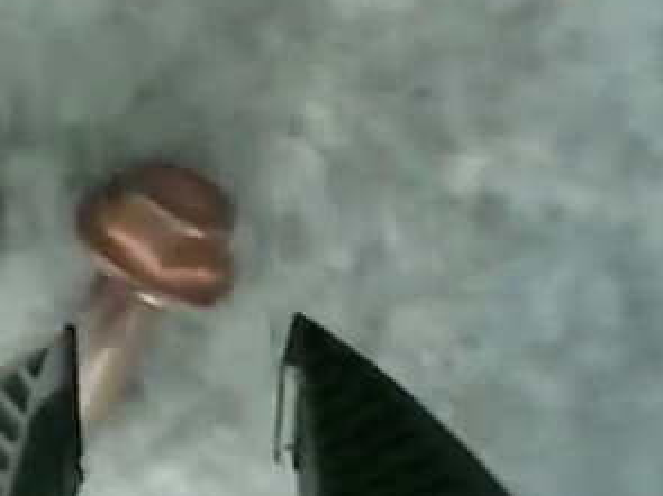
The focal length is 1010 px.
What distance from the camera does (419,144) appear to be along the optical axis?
0.13 m

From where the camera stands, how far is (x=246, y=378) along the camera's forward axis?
143mm

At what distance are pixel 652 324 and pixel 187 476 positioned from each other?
0.07 meters

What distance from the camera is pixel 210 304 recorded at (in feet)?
0.43

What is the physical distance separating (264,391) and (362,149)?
0.04m

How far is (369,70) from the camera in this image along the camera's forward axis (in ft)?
0.41

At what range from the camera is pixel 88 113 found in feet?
0.41

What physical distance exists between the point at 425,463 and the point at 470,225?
4.1cm

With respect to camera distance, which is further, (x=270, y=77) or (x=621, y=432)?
(x=621, y=432)

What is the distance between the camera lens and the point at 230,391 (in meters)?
0.14

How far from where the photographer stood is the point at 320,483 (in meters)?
0.10

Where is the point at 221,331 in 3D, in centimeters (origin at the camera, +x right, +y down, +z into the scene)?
(-1.5, 1.2, 14.0)

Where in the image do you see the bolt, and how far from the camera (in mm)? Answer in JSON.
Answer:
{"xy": [153, 236], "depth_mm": 126}

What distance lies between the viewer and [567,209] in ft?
0.45

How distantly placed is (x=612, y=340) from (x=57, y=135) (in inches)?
3.16

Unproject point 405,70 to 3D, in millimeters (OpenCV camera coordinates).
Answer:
(9, -22, 127)
